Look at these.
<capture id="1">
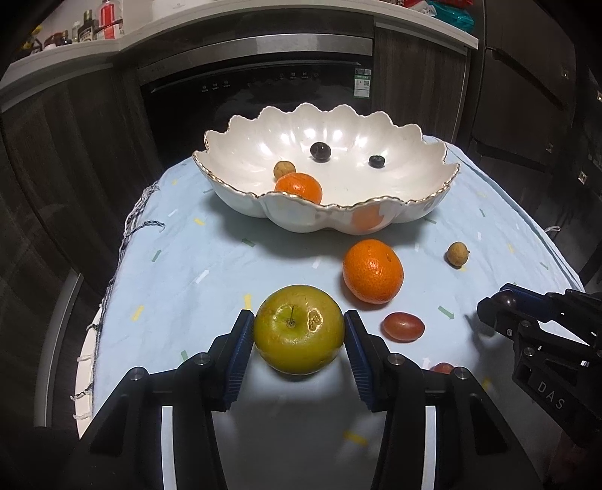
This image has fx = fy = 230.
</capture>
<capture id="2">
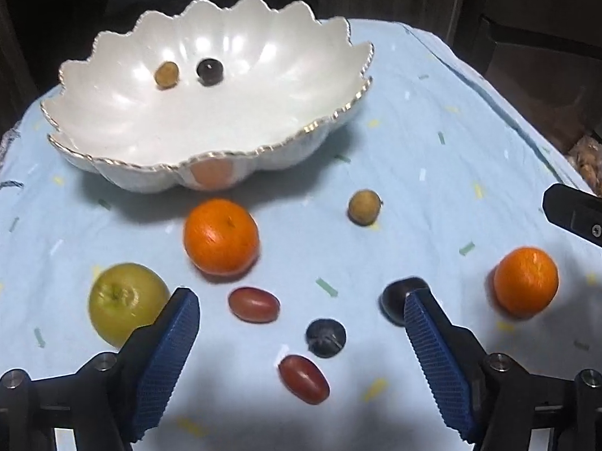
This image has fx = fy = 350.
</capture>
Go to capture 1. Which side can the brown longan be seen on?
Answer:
right
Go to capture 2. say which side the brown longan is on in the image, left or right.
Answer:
left
